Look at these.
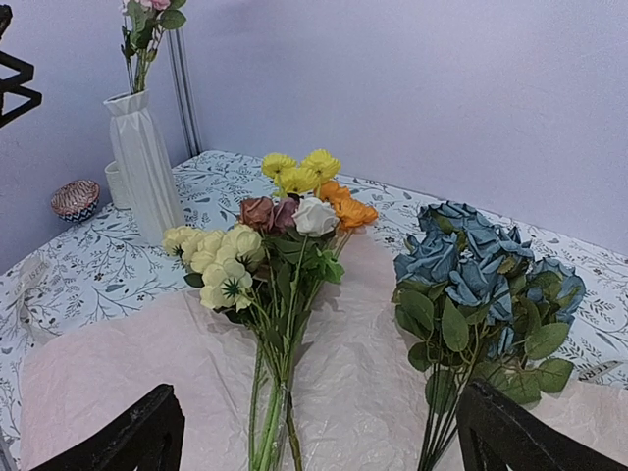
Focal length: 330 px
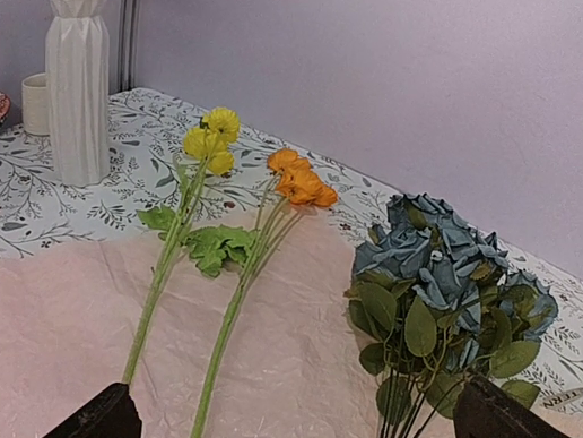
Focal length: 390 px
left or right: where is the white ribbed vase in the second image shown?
left
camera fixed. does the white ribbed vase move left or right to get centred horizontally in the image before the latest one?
right
